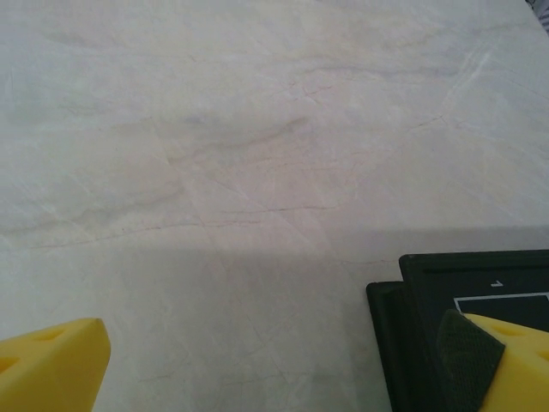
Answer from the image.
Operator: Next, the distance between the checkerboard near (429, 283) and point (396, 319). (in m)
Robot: 0.023 meters.
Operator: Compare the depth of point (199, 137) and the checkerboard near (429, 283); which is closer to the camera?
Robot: The checkerboard near (429, 283).
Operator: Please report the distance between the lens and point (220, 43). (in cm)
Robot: 25.9 centimeters.
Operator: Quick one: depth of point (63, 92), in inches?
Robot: 8.5 inches.
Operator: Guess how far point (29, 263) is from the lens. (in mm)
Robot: 161 millimeters.
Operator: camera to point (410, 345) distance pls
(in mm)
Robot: 143 millimeters.
